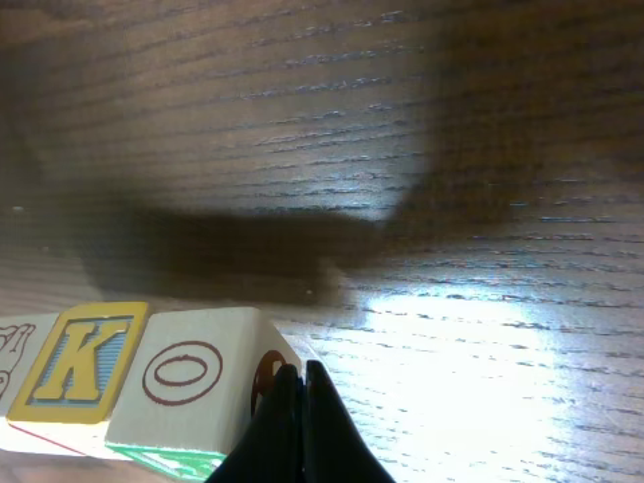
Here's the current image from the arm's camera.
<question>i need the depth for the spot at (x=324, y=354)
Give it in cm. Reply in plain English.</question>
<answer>In camera coordinates, the spot at (x=324, y=354) has a depth of 12.9 centimeters.</answer>
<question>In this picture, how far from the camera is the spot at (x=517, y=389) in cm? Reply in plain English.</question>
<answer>The distance from the camera to the spot at (x=517, y=389) is 11.1 centimeters.</answer>
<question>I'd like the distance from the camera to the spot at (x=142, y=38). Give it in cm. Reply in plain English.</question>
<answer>By my estimate, the spot at (x=142, y=38) is 11.3 centimeters from the camera.</answer>
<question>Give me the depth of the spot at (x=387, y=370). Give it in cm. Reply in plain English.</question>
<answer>In camera coordinates, the spot at (x=387, y=370) has a depth of 12.3 centimeters.</answer>
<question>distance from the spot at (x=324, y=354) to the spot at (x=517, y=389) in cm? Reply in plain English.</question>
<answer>distance from the spot at (x=324, y=354) to the spot at (x=517, y=389) is roughly 5.1 centimeters</answer>
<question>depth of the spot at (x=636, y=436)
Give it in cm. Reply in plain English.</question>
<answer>Looking through the camera, the spot at (x=636, y=436) is about 10.5 centimeters away.</answer>
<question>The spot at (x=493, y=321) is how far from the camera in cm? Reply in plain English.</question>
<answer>The camera is separated from the spot at (x=493, y=321) by 10.7 centimeters.</answer>
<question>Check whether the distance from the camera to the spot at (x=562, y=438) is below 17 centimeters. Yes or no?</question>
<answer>yes</answer>
